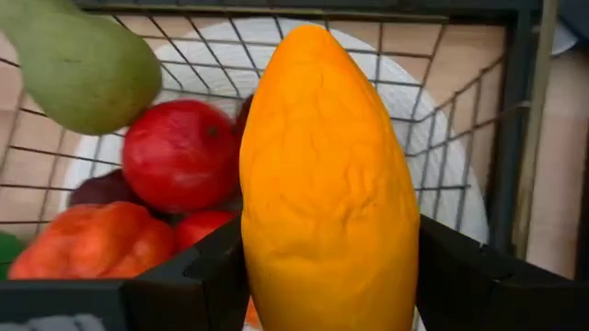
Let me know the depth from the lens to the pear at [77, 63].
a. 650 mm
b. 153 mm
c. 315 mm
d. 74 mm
b
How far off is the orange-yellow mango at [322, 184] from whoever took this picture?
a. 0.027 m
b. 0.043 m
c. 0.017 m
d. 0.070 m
d
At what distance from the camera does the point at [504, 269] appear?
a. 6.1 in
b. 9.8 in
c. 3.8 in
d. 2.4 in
d
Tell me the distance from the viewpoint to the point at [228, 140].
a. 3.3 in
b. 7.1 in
b
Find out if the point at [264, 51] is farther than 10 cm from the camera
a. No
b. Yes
b
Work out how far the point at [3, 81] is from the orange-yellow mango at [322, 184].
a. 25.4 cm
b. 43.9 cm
b
